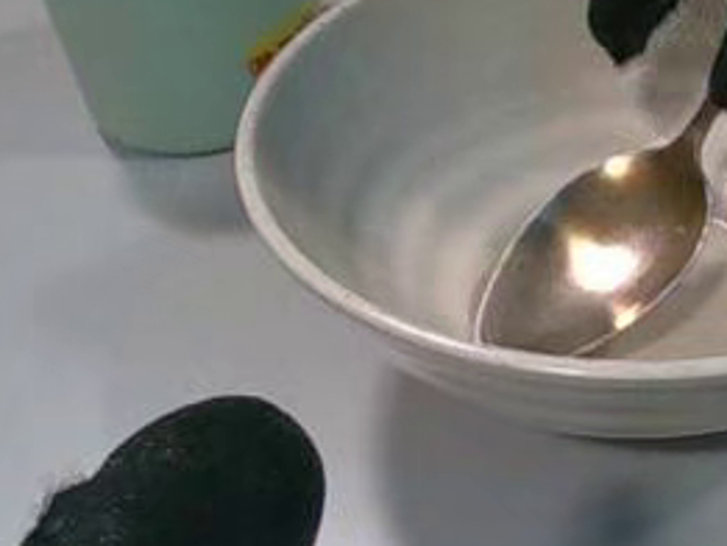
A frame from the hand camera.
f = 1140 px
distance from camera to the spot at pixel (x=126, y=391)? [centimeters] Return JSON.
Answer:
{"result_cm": 28.8}
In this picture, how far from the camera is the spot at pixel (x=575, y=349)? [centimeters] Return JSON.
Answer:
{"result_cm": 25.2}
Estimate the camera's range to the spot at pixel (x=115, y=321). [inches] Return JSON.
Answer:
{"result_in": 12.1}
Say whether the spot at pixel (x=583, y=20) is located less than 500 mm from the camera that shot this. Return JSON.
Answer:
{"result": true}
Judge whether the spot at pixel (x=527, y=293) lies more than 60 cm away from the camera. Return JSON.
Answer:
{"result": false}
